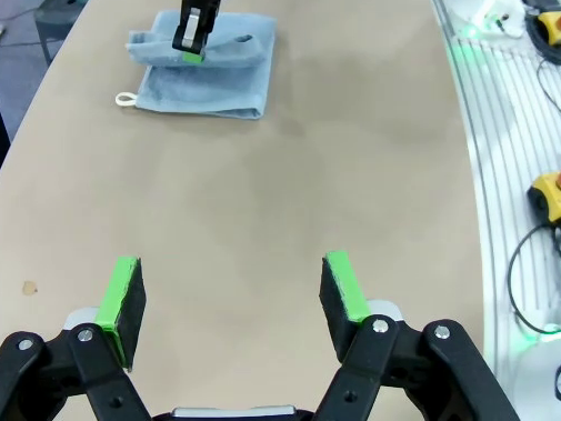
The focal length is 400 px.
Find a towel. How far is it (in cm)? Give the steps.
Pixel: (227, 87)
Edge pixels: (131, 56), (270, 68)
Apparent size = sqrt((270 - 131)^2 + (68 - 56)^2) = 140 px
True size: about 18.2 cm
Distance from the camera = focal length * true size / apparent size = 400 * 18.2 / 140 = 52.0 cm
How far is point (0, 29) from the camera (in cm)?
191.6
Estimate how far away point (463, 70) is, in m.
0.723
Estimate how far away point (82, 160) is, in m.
0.470
